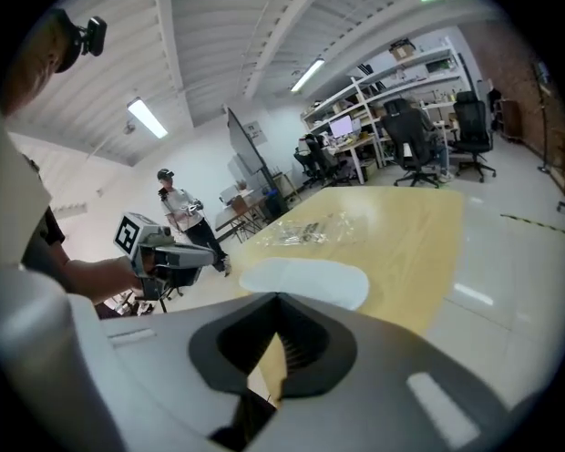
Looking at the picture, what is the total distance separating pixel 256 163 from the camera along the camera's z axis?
154.6cm

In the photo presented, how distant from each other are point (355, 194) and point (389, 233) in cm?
28.1

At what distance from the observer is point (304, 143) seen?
2.272m

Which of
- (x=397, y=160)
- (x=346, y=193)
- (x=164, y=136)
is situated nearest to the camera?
(x=346, y=193)

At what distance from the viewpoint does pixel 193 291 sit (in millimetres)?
1902

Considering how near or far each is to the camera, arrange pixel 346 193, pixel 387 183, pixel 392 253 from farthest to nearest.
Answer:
pixel 387 183 > pixel 346 193 > pixel 392 253

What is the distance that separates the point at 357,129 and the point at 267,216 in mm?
2500

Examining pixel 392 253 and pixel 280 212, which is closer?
pixel 392 253

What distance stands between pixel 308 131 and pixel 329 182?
6.189 ft

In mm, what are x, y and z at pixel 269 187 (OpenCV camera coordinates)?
(-219, -644, 2234)

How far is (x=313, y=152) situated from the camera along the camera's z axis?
7.770 ft

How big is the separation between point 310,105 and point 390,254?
5134 millimetres

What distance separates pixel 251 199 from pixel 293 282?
5.331 feet

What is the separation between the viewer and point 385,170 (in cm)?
233.5

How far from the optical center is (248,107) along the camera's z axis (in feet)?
9.081

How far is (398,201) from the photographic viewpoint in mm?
336

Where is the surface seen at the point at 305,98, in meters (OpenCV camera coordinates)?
(0.756, -4.012, 3.404)

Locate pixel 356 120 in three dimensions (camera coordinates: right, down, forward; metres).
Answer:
(1.405, -1.972, 2.038)

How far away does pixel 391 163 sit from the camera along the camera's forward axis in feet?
8.271

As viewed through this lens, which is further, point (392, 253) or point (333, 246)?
point (333, 246)

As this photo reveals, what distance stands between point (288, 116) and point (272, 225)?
160.51 inches

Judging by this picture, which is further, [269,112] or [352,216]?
[269,112]

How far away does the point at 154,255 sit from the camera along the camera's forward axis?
0.177m
